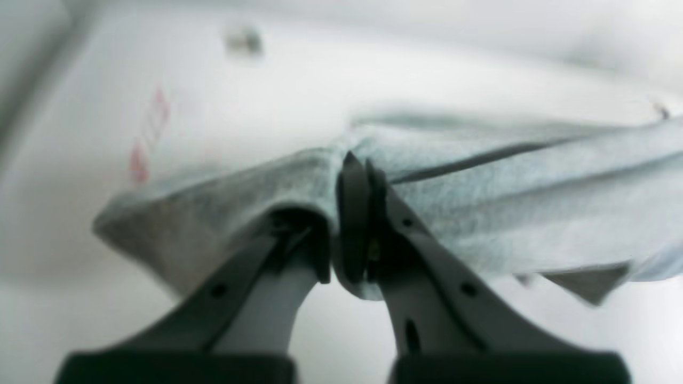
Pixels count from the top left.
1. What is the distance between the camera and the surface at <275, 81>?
roughly 0.45m
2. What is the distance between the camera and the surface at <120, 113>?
roughly 0.37m
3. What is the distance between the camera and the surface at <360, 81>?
roughly 0.48m
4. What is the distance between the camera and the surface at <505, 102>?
roughly 0.52m
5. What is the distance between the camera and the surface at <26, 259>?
roughly 0.27m
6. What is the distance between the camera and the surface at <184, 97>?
roughly 0.40m
